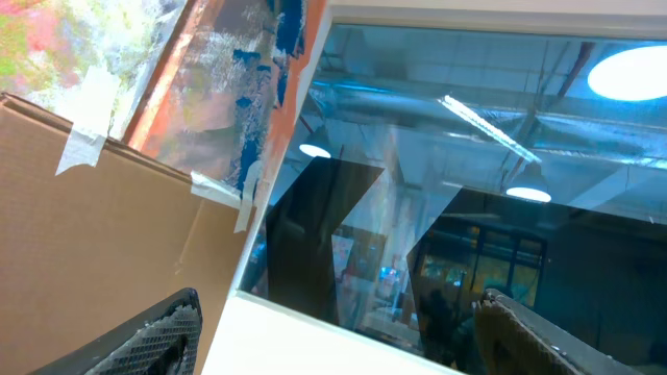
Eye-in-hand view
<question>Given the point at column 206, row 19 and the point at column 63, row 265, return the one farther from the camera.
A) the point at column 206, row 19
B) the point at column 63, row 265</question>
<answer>A</answer>
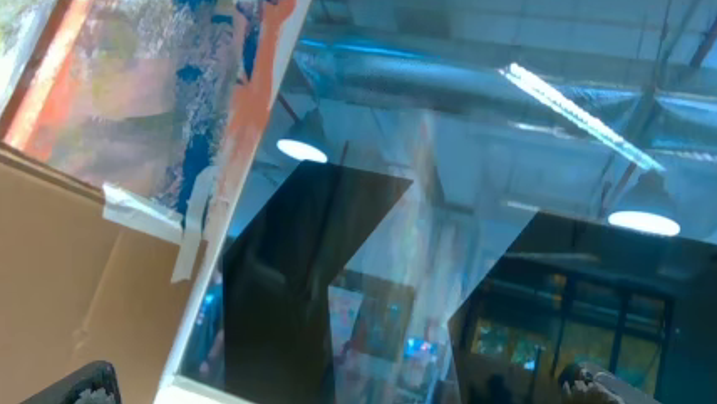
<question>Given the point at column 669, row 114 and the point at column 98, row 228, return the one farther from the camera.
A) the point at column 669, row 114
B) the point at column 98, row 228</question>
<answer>A</answer>
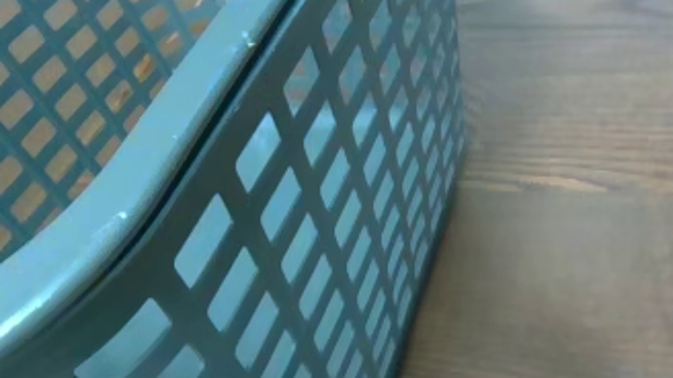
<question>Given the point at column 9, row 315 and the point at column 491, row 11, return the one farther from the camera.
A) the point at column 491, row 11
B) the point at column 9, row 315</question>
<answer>A</answer>
